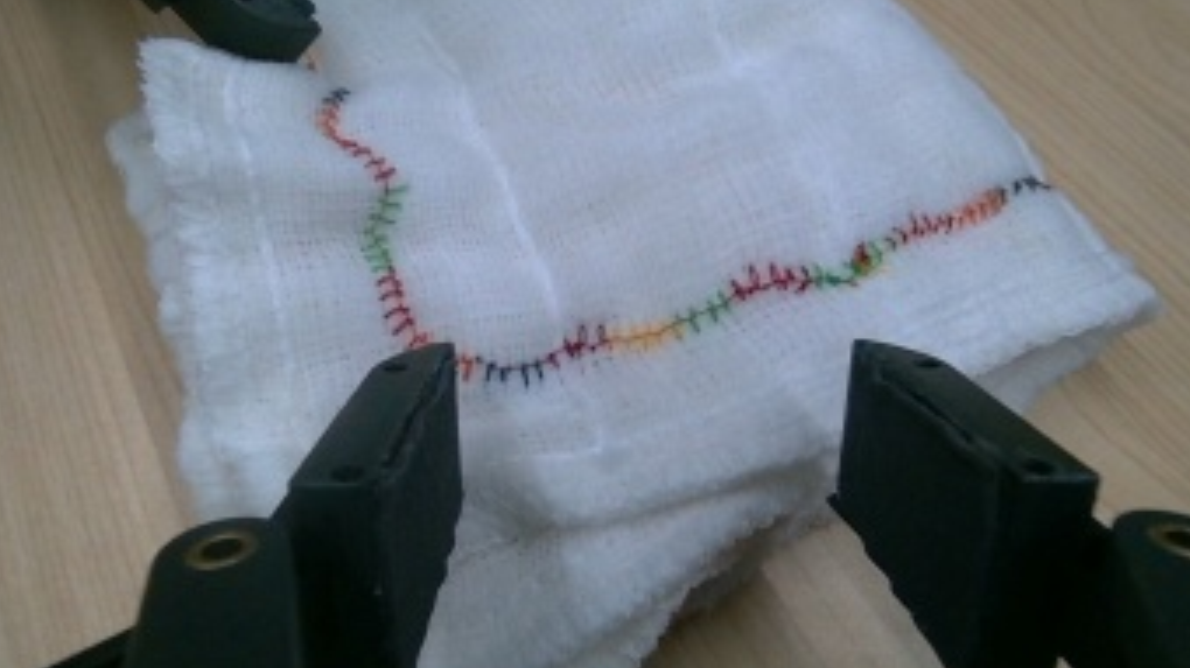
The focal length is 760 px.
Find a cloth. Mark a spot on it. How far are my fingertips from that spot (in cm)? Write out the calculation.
Where the fingertips would meet: at (647, 386), depth ≈ 11.2 cm
Cloth: at (631, 166), depth ≈ 12.4 cm
Forward = object depth - fingertip depth = 12.4 - 11.2 = 1.2 cm
Right of the fingertips ≈ -0.2 cm
Down from the fingertips ≈ -3.5 cm
Total distance = sqrt(forward^2 + right^2 + down^2) = sqrt(1.2^2 + (-0.2)^2 + (-3.5)^2) = 3.7 cm
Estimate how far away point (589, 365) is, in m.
0.115
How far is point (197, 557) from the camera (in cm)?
6.1
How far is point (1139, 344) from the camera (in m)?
0.148
